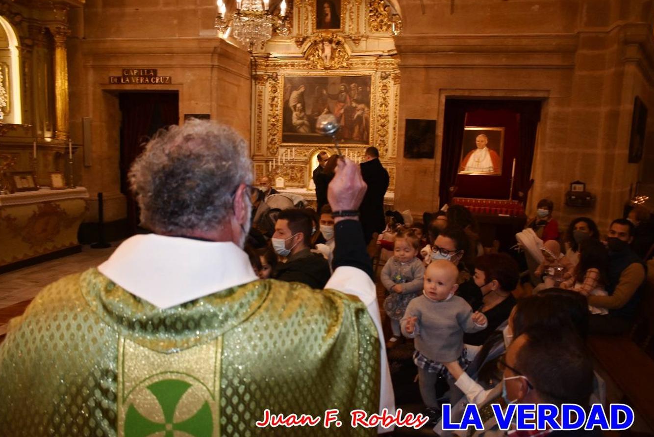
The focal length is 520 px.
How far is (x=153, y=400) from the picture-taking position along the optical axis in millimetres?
1359

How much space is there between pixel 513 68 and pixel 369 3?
434 cm

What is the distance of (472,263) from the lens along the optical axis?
15.0 feet

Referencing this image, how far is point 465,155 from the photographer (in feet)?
39.1

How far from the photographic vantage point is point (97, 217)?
408 inches

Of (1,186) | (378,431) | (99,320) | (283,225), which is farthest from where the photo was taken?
(1,186)

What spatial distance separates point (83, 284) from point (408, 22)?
8.64 metres

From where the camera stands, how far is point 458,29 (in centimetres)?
885

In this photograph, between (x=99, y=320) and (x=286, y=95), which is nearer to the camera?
(x=99, y=320)

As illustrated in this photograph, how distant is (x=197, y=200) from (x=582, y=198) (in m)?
8.24

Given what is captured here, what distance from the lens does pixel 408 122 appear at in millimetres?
9016

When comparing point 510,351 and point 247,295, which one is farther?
point 510,351

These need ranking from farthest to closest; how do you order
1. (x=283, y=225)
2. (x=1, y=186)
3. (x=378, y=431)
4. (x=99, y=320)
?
(x=1, y=186) → (x=283, y=225) → (x=378, y=431) → (x=99, y=320)

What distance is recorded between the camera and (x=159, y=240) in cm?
135

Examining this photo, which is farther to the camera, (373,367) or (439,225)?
(439,225)

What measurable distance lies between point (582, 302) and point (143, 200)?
6.64 feet

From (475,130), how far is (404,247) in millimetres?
7945

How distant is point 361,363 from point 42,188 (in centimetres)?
876

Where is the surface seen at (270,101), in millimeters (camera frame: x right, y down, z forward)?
(-1310, -2718, 12164)

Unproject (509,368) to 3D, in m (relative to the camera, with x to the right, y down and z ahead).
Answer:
(0.64, 0.52, 1.83)

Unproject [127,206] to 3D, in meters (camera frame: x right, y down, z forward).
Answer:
(-4.24, -0.25, 11.05)

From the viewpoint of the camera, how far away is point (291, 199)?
7285mm

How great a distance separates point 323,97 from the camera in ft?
39.0
